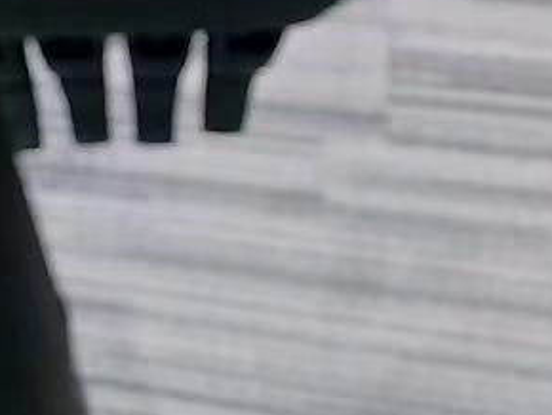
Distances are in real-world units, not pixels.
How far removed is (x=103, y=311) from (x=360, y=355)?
268 millimetres

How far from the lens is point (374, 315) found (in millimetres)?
637

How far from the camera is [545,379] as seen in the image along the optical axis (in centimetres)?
63.3

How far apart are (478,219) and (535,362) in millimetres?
142

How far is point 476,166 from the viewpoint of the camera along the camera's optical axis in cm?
68.7

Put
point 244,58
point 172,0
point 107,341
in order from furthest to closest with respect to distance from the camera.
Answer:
point 107,341 → point 244,58 → point 172,0

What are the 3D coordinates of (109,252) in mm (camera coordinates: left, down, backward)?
(187, 52, -632)

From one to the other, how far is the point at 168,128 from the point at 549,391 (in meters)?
0.581

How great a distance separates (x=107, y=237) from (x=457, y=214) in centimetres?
37.9

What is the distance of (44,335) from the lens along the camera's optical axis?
0.081 metres

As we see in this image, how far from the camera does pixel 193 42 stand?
0.126m

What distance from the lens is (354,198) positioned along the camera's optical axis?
667 mm

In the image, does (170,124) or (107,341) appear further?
(107,341)

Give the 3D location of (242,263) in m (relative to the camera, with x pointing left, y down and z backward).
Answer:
(0.038, 0.060, -0.639)

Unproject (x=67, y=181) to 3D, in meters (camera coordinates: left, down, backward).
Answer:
(0.245, -0.029, -0.646)

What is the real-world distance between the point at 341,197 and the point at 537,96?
249 mm

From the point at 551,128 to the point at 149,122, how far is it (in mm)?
646

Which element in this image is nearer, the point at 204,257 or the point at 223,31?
the point at 223,31

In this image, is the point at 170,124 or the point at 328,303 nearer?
the point at 170,124

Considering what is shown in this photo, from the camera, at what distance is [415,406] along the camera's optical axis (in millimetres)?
616

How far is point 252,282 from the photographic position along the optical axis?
0.635 metres

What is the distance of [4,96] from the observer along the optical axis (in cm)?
11.3

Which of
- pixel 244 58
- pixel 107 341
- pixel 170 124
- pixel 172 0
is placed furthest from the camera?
pixel 107 341
